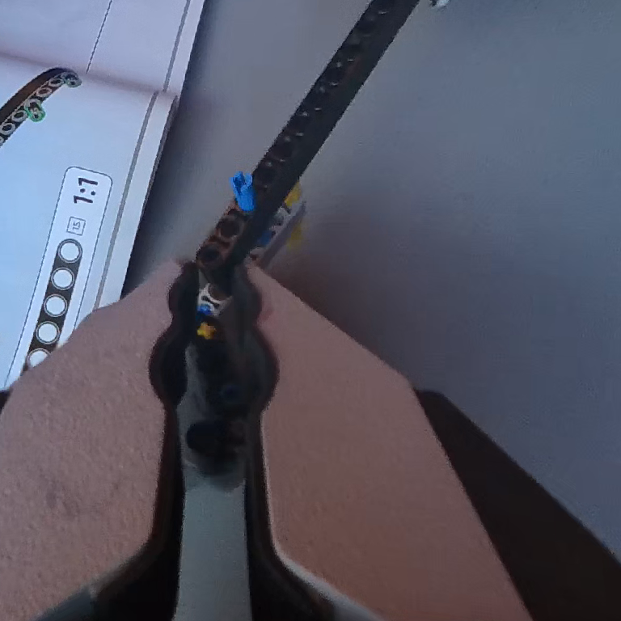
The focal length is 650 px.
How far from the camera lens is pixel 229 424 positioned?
0.151 metres

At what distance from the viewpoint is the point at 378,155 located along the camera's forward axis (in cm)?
22.5

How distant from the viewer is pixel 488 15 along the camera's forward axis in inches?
10.28

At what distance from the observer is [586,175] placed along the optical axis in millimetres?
242

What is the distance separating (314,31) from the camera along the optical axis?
239 millimetres

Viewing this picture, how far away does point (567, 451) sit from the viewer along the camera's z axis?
201mm

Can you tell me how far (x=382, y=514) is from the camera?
0.078 metres
